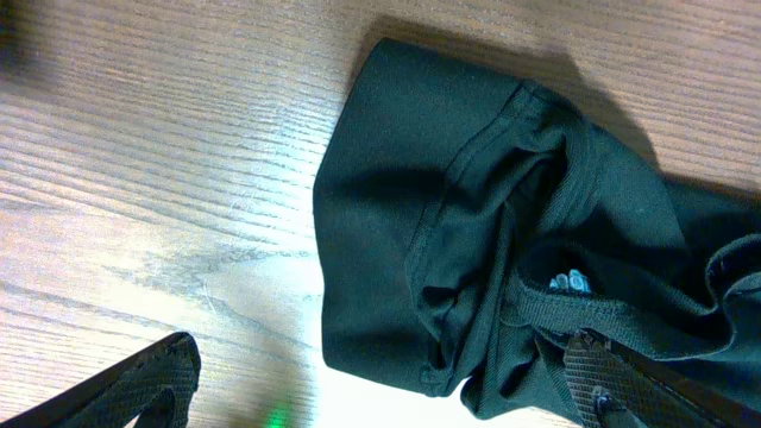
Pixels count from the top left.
In this picture, how far from the camera is the black fabric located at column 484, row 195 in mm? Format: JSON
Answer:
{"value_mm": 192}
In which lateral direction, left or right, does the black fabric sit relative to the gripper? Format: JSON
Answer:
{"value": "right"}
